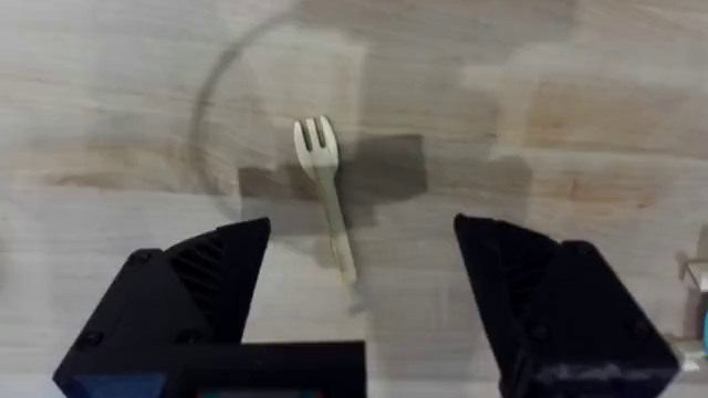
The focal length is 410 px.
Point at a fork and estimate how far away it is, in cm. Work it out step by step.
Pixel: (328, 190)
Endpoints: (309, 119), (350, 283)
Apparent span = √((350 - 309)² + (283 - 119)²) = 169 px
Real span ≈ 11.4 cm
Depth = focal length × real span / apparent span = 410 × 11.4 / 169 = 27.7 cm
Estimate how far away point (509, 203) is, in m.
0.277
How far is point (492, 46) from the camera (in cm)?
24.8
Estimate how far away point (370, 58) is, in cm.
24.3
